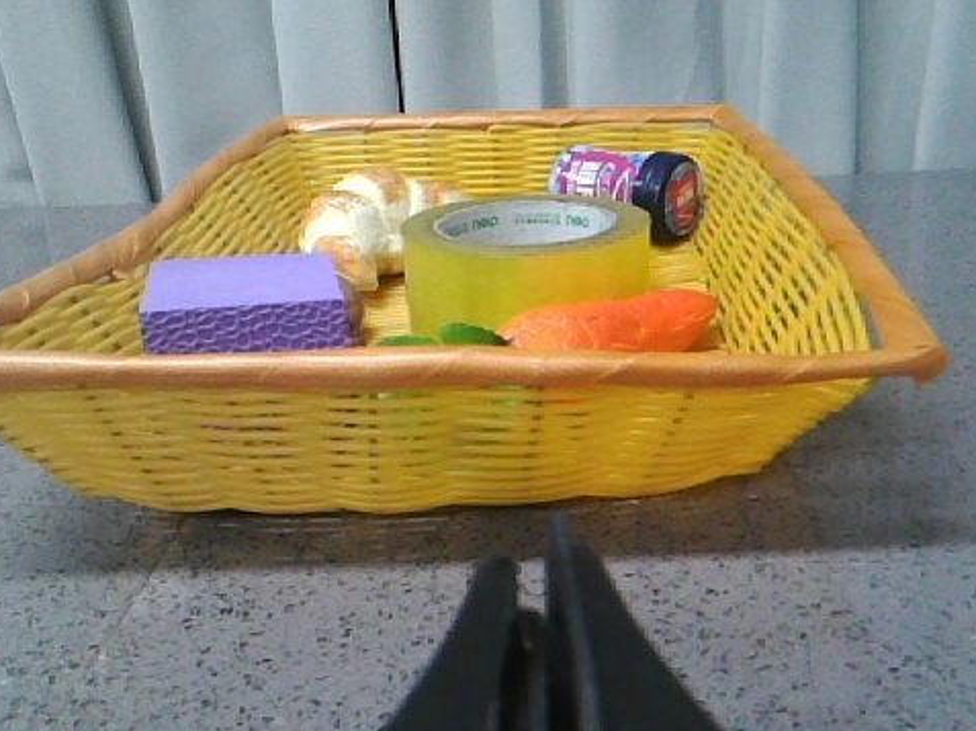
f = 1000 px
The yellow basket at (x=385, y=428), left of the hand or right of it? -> Left, judging by the image.
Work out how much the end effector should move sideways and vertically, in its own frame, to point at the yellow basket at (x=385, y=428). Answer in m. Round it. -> Move the gripper 0.04 meters left and 0.05 meters down.
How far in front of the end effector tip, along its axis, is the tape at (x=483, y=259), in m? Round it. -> It's 0.29 meters.
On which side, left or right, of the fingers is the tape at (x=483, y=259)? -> Looks like left.
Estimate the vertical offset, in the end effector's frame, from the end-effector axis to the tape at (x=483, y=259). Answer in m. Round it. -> The gripper's vertical error to the tape at (x=483, y=259), expressed in its own frame, is 0.03 meters down.
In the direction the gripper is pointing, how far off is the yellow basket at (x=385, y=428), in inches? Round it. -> 6 inches more.
